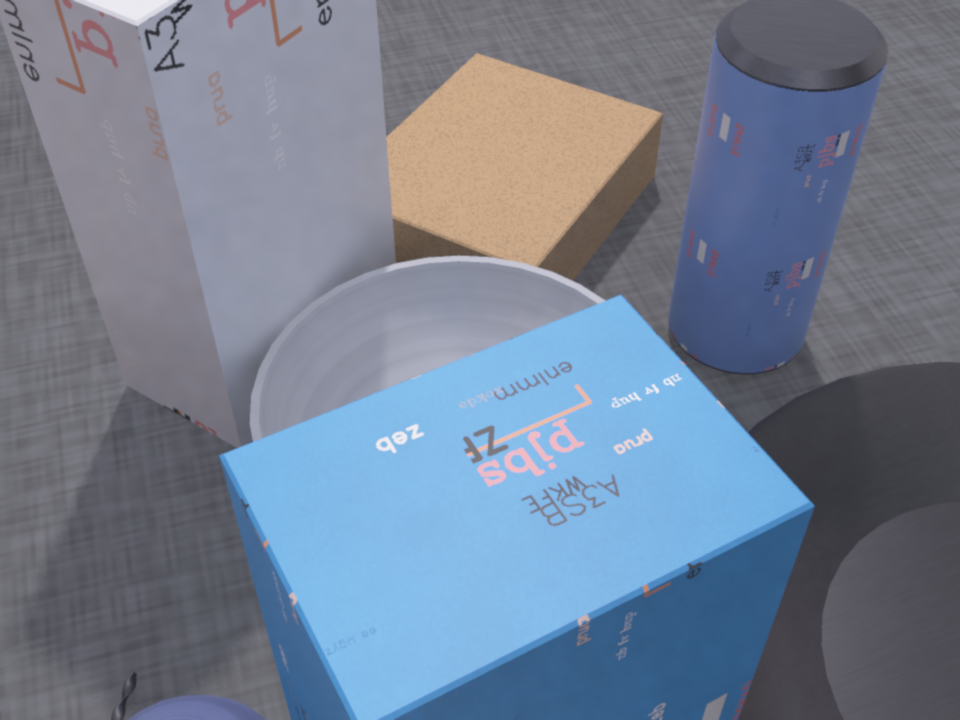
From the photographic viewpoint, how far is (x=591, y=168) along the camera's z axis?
46.8cm

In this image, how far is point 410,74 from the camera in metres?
0.58

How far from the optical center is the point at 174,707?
0.29m

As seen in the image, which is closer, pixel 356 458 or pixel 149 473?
pixel 356 458

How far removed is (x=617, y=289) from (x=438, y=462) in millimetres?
273

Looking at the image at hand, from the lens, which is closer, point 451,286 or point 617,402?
point 617,402

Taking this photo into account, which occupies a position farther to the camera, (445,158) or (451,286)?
(445,158)

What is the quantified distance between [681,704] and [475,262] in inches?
8.62

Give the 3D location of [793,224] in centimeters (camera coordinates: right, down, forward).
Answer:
(10.4, -4.5, 37.9)

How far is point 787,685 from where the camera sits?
0.34 m

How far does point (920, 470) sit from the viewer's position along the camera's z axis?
396mm

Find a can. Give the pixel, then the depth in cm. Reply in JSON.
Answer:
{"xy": [771, 177], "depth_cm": 36.5}

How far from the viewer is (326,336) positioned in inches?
16.23

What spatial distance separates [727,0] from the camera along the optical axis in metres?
0.63

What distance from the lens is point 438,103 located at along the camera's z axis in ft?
1.64

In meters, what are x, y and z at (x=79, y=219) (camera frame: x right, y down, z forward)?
(-0.129, -0.045, 0.370)

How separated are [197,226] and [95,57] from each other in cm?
5.6

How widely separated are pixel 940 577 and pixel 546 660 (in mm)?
229
